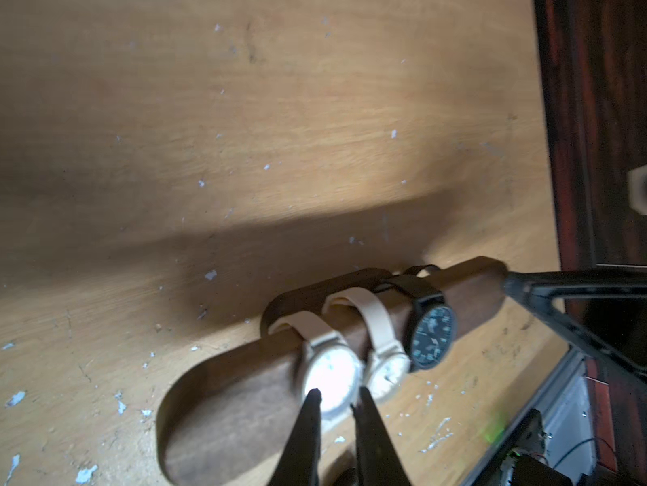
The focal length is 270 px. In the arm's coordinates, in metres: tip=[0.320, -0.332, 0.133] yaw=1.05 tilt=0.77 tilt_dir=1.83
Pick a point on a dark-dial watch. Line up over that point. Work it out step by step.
Dark-dial watch: at (434, 337)
Spot straight below the gripper: (303, 377)
Error right in the image: about 0.088 m
Error up in the image: about 0.002 m
Image right, in the arm's axes = (cos(yaw), sin(yaw)) = (cos(1.05), sin(1.05)) = (0.498, 0.867)
Image up, in the arm's axes = (-sin(yaw), cos(yaw)) = (-0.867, 0.498)
Move = error right * image right + error up * image up = 0.088 * (0.498, 0.867) + 0.002 * (-0.867, 0.498) = (0.042, 0.077) m
Goal = tip + move = (0.320, -0.332) + (0.042, 0.077) = (0.362, -0.255) m
Length of the move = sqrt(0.042^2 + 0.077^2) = 0.088 m
Lined up before the move (within 0.02 m)? 0.088 >= 0.02, so no
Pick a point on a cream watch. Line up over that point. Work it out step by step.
Cream watch: at (330, 377)
Spot straight below the gripper: (303, 377)
Error right in the image: about 0.013 m
Error up in the image: about -0.003 m
Image right, in the arm's axes = (cos(yaw), sin(yaw)) = (cos(1.05), sin(1.05)) = (0.498, 0.867)
Image up, in the arm's axes = (-sin(yaw), cos(yaw)) = (-0.867, 0.498)
Move = error right * image right + error up * image up = 0.013 * (0.498, 0.867) + (-0.003) * (-0.867, 0.498) = (0.009, 0.010) m
Goal = tip + move = (0.320, -0.332) + (0.009, 0.010) = (0.329, -0.322) m
Length of the move = sqrt(0.009^2 + 0.010^2) = 0.013 m
Lined up before the move (within 0.02 m)? 0.013 < 0.02, so yes
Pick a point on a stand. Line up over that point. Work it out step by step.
Stand: at (229, 403)
Spot straight below the gripper: (303, 377)
Error right in the image: about -0.027 m
Error up in the image: about -0.006 m
Image right, in the arm's axes = (cos(yaw), sin(yaw)) = (cos(1.05), sin(1.05)) = (0.498, 0.867)
Image up, in the arm's axes = (-sin(yaw), cos(yaw)) = (-0.867, 0.498)
Move = error right * image right + error up * image up = -0.027 * (0.498, 0.867) + (-0.006) * (-0.867, 0.498) = (-0.008, -0.026) m
Goal = tip + move = (0.320, -0.332) + (-0.008, -0.026) = (0.312, -0.358) m
Length of the move = sqrt((-0.008)^2 + (-0.026)^2) = 0.027 m
Lined up before the move (within 0.02 m)? 0.027 >= 0.02, so no
